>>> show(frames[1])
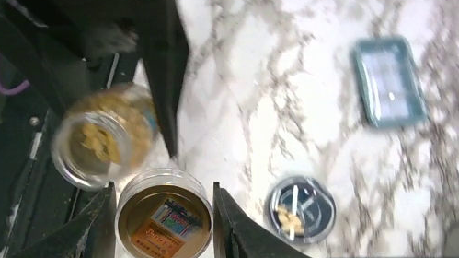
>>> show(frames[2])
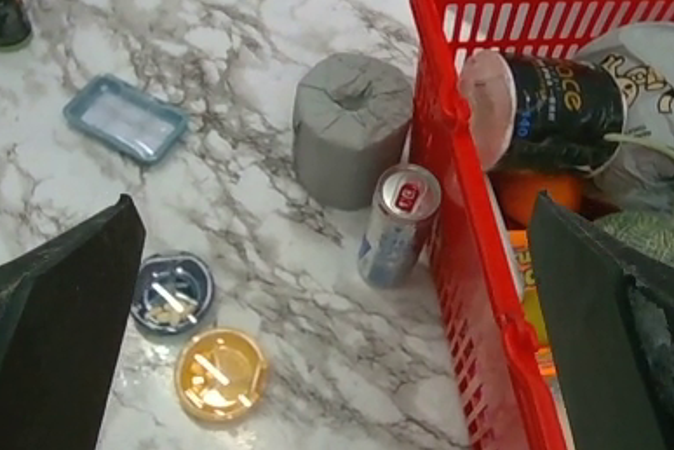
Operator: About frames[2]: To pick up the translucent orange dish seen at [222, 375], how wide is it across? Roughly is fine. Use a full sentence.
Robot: The estimated width of the translucent orange dish seen at [222, 375] is 73 mm.
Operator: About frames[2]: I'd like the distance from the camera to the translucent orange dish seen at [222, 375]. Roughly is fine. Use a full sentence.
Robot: The scene depth at the translucent orange dish seen at [222, 375] is 562 mm.
